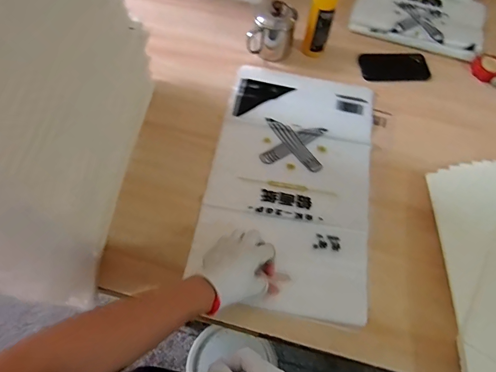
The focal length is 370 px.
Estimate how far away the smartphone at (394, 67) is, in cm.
81.9
